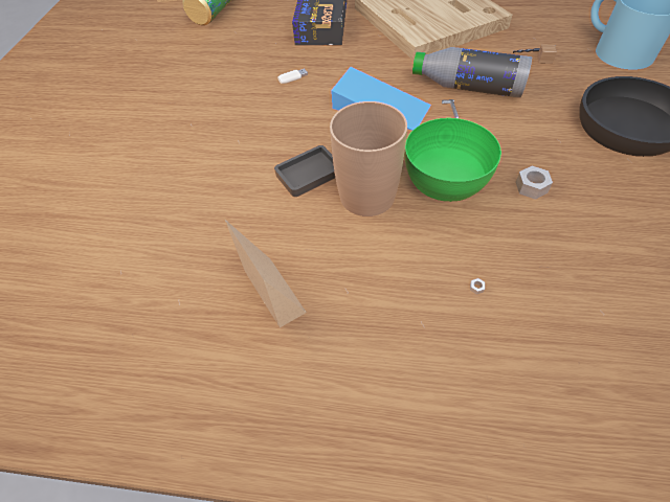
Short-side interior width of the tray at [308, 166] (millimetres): 42
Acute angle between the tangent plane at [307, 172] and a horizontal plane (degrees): 0
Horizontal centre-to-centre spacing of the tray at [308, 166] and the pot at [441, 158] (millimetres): 167
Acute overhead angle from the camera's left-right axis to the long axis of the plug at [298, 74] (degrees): 27
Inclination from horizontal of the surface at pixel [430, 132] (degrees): 82
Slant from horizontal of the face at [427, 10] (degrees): 0
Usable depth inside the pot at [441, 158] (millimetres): 39
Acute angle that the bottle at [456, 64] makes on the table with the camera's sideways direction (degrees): 18
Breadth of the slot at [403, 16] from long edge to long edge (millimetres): 16
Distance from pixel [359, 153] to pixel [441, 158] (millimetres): 166
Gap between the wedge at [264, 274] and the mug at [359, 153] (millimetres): 105
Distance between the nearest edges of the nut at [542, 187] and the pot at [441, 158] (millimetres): 29
